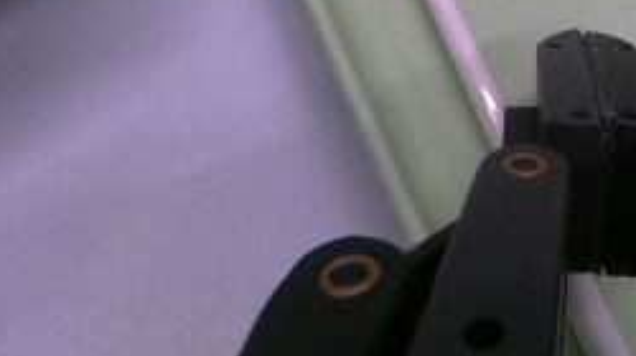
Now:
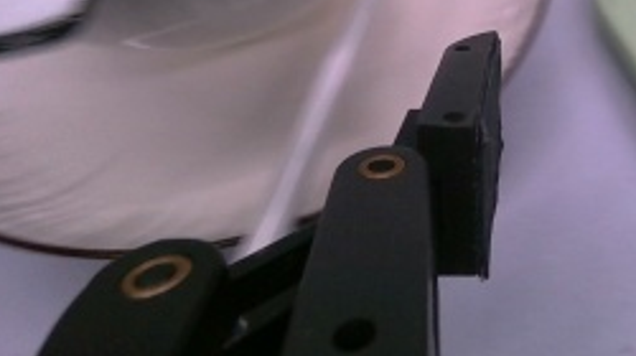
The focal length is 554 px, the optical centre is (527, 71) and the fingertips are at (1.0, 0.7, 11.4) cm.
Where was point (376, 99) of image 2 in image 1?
out of view
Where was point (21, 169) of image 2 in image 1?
out of view
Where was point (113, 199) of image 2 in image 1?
out of view
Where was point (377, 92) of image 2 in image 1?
out of view
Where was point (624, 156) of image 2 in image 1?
[264, 80]
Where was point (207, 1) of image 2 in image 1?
out of view
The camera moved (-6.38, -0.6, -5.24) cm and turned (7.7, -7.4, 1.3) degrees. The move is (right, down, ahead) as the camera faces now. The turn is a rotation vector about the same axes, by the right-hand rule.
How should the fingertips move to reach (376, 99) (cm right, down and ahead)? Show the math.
Match in image 1: out of view, so can't triangulate
Depth by eye ≈ 16.0 cm
Right of the camera = (x − centre x) × depth ÷ focal length = (376 − 527) × 16.0 ÷ 554 = -4.4 cm
Down from the camera = (y − centre y) × depth ÷ focal length = (99 − 71) × 16.0 ÷ 554 = 0.8 cm
Offset = (right, down, depth) − fingertips = (-4.4, 0.8, 16.0) − (1.0, 0.7, 11.4) = (-5.4, 0.1, 4.6) cm
If I closed now, would that point be between the fingertips? no
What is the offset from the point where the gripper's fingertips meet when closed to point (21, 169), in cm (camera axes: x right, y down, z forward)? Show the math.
Match in image 1: out of view, so can't triangulate
Depth by eye ≈ 13.2 cm
Right of the camera = (x − centre x) × depth ÷ focal length = (21 − 527) × 13.2 ÷ 554 = -12.1 cm
Down from the camera = (y − centre y) × depth ÷ focal length = (169 − 71) × 13.2 ÷ 554 = 2.3 cm
Offset = (right, down, depth) − fingertips = (-12.1, 2.3, 13.2) − (1.0, 0.7, 11.4) = (-13.1, 1.6, 1.8) cm
If I closed now, would that point be between the fingertips? no
